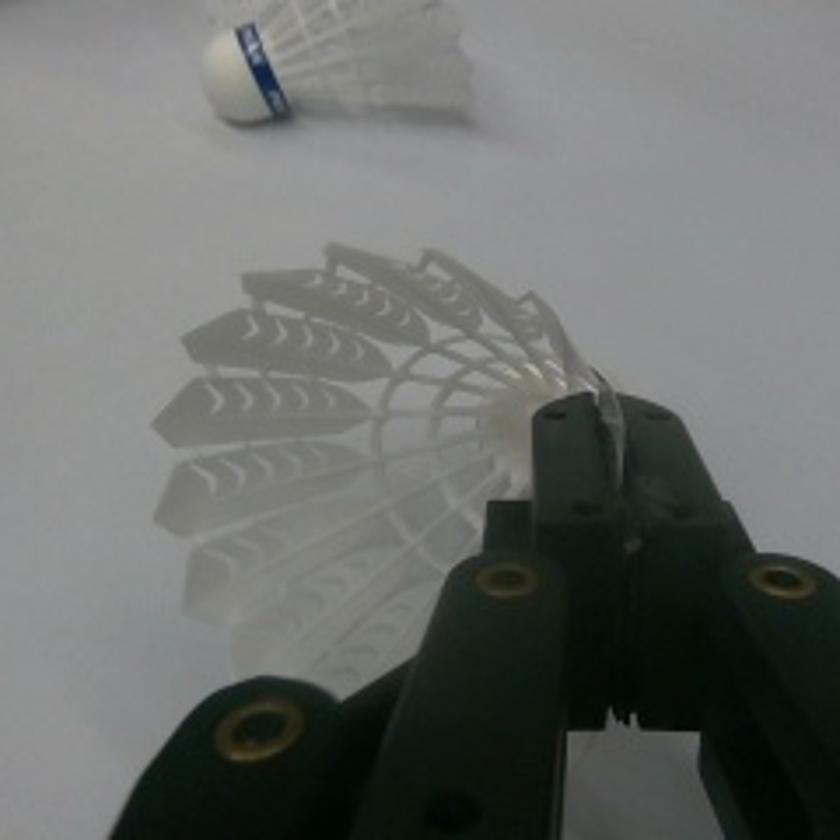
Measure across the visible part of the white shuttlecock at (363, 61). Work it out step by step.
Physical size ~ 7.9 cm
Edges: (204, 61), (467, 61)
Size in pixels = 467 - 204 = 263 px
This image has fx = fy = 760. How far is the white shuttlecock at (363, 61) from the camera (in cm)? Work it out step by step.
Depth = focal length * physical size / size in pixels = 760 * 7.9 / 263 = 22.8 cm
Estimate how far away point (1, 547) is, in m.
0.15
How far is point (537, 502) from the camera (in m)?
0.08
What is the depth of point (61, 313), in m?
0.19
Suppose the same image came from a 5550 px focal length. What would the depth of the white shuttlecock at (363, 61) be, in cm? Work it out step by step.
Depth = focal length * physical size / size in pixels = 5550 * 7.9 / 263 = 166.7 cm
